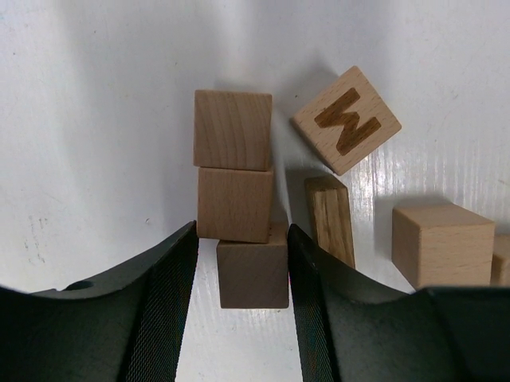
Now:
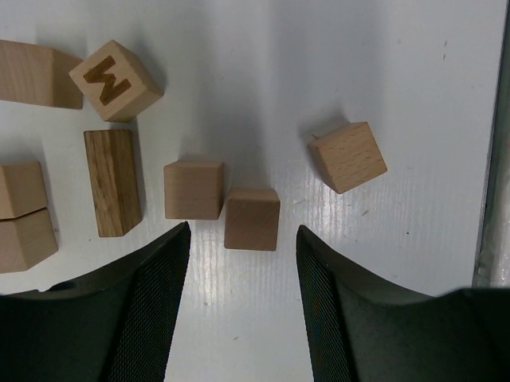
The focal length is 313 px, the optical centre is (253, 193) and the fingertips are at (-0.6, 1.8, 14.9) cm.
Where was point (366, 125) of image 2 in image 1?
out of view
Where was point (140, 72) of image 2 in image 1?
[387, 108]
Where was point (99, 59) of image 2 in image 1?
[337, 94]
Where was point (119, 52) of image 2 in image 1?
[365, 82]
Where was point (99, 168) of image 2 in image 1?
[332, 236]
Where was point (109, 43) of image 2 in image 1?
[351, 71]
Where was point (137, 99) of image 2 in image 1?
[383, 143]
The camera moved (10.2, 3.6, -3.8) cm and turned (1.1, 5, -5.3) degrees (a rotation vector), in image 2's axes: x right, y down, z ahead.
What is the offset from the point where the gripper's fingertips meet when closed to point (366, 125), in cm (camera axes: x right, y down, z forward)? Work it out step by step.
Same point in image 1: out of view, so can't triangulate
Estimated depth ≈ 16.3 cm
Right of the camera = (x − centre x) × depth ÷ focal length = (366 − 253) × 16.3 ÷ 313 = 5.9 cm
Down from the camera = (y − centre y) × depth ÷ focal length = (125 − 193) × 16.3 ÷ 313 = -3.5 cm
Offset = (right, down, depth) − fingertips = (5.9, -3.5, 16.3) − (-0.6, 1.8, 14.9) = (6.5, -5.3, 1.4) cm
Between the fingers? no
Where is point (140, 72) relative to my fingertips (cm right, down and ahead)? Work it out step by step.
Same point in image 1: (387, 108)
Lens distortion: small
Corrected for the turn = (387, 108) rotated by (-1.1, -5, 5.3) degrees = (362, 128)
Parallax in x = 362 − 140 = 222 px
Pixels from centre = 362 − 253 = 109 px
Depth = (focal length × move right − pixels from centre × move ahead) ÷ parallax = (313 × 10.2 − 109 × (-3.8)) ÷ 222 = (3192.6 − (-414.2)) ÷ 222 = 3606.8 ÷ 222 = 16.2 cm
Right of the camera = (x − centre x) × depth ÷ focal length = (140 − 253) × 16.2 ÷ 313 = -5.8 cm
Down from the camera = (y − centre y) × depth ÷ focal length = (72 − 193) × 16.2 ÷ 313 = -6.3 cm
Offset = (right, down, depth) − fingertips = (-5.8, -6.3, 16.2) − (-0.6, 1.8, 14.9) = (-5.2, -8.1, 1.3) cm
Between the fingers? no
